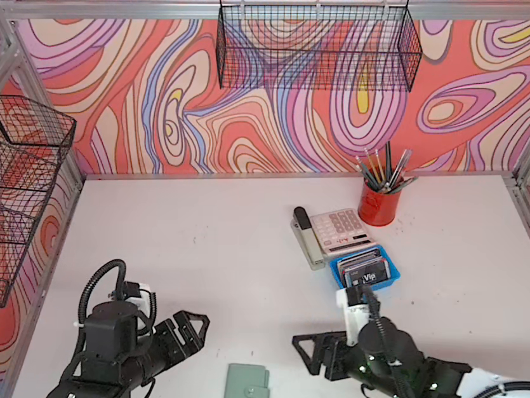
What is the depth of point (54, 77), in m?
1.044
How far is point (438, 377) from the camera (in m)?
0.629
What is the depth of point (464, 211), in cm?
117.5
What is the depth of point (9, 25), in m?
0.927
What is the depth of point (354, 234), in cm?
109.5
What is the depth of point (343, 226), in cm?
111.3
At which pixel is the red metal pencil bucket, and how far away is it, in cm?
(374, 206), 107.6 cm
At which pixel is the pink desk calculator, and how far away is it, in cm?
(345, 231), 110.1 cm
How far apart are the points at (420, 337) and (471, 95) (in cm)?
58.6
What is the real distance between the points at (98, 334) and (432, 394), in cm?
43.5
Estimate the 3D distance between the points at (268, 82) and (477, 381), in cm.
77.8
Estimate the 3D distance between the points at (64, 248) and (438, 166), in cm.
98.1
